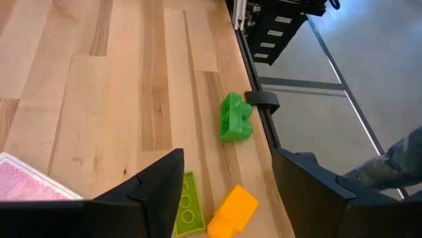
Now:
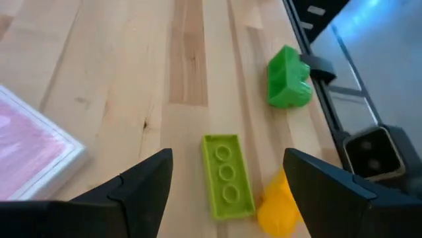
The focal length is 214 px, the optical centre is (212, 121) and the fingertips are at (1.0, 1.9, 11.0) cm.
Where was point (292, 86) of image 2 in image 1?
[234, 128]
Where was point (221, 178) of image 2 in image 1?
[181, 206]
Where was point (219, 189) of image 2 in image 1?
[180, 214]
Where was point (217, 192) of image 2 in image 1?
[178, 216]
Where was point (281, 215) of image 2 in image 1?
[223, 230]
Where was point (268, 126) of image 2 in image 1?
[219, 158]
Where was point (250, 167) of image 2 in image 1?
[204, 193]
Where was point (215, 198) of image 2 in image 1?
[176, 221]
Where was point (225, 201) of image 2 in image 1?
[184, 222]
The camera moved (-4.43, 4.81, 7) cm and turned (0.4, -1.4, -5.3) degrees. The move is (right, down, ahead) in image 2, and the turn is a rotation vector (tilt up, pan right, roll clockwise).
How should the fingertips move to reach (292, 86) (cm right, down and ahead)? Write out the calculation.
In image 1: (234, 128)
Lens distortion: small
Corrected for the turn = (234, 128) rotated by (-0.4, 1.4, 5.3) degrees = (238, 132)
Parallax in x = 238 - 292 = -54 px
Pixels from centre = 238 - 212 = 26 px
Depth = (focal length * move right - pixels from centre * move ahead) / parallax = (214 * (-4.43) - 26 * 7) / (-54) = (-948.02 - 182) / (-54) = -1130.02 / (-54) = 20.9 cm
Right of the camera = (x - centre x) * depth / focal length = (292 - 212) * 20.9 / 214 = 7.8 cm
Down from the camera = (y - centre y) * depth / focal length = (86 - 121) * 20.9 / 214 = -3.4 cm
Offset = (right, down, depth) - fingertips = (7.8, -3.4, 20.9) - (1.0, 1.9, 11.0) = (6.8, -5.3, 9.9) cm
Between the fingers? no
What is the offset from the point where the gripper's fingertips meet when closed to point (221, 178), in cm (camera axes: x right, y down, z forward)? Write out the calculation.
In image 1: (181, 206)
Lens distortion: small
Corrected for the turn = (181, 206) rotated by (-0.4, 1.4, 5.3) degrees = (178, 204)
Parallax in x = 178 - 221 = -43 px
Pixels from centre = 178 - 212 = -34 px
Depth = (focal length * move right - pixels from centre * move ahead) / parallax = (214 * (-4.43) - (-34) * 7) / (-43) = (-948.02 - (-238)) / (-43) = -710.02 / (-43) = 16.5 cm
Right of the camera = (x - centre x) * depth / focal length = (221 - 212) * 16.5 / 214 = 0.7 cm
Down from the camera = (y - centre y) * depth / focal length = (178 - 121) * 16.5 / 214 = 4.4 cm
Offset = (right, down, depth) - fingertips = (0.7, 4.4, 16.5) - (1.0, 1.9, 11.0) = (-0.3, 2.5, 5.5) cm
Between the fingers? no
